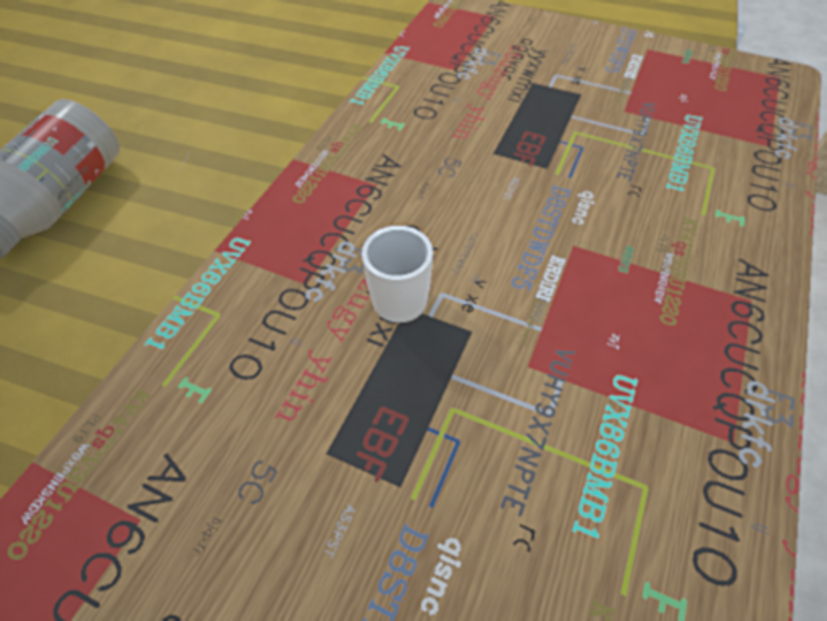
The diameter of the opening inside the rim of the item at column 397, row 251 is 28 millimetres.
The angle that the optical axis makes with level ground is 55°.
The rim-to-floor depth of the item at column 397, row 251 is 34 millimetres.
